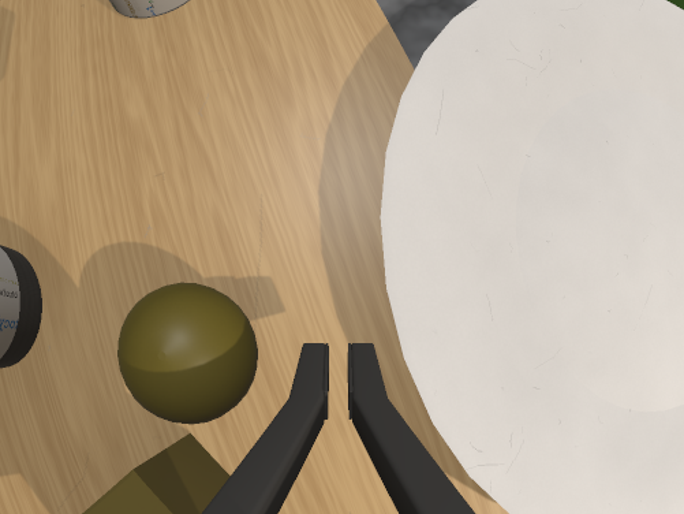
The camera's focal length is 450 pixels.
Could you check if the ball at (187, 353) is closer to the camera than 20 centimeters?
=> Yep
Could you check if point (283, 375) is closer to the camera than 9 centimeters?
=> Nope
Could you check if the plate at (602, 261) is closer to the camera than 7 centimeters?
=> Nope
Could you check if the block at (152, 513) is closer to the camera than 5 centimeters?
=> Nope
